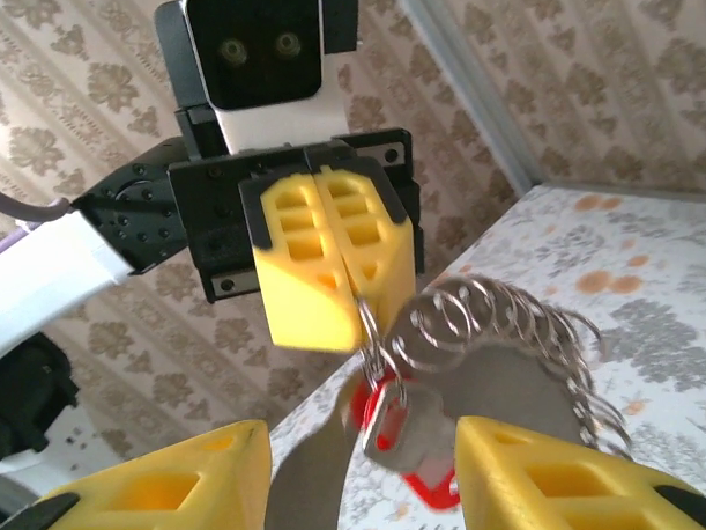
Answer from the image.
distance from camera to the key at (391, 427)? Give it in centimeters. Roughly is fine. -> 12 cm
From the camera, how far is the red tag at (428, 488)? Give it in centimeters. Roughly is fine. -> 13 cm
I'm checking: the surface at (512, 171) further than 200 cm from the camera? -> no
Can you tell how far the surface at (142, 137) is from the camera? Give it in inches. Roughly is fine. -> 27 in
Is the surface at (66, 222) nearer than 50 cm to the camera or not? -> yes
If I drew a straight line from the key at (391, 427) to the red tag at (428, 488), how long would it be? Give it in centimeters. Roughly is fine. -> 2 cm
